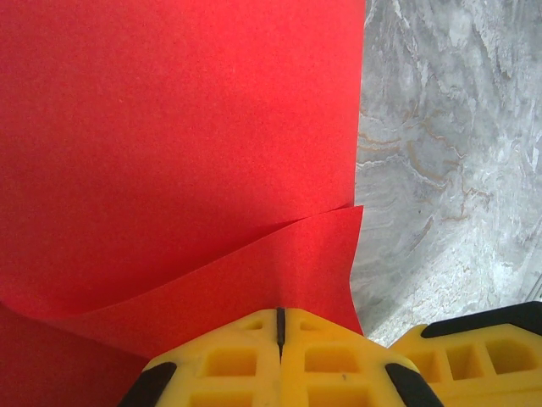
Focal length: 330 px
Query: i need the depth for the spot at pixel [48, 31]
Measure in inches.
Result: about 1.9 inches
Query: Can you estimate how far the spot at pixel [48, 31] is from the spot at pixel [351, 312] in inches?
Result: about 4.6 inches
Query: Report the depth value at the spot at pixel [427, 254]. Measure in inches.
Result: about 6.6 inches
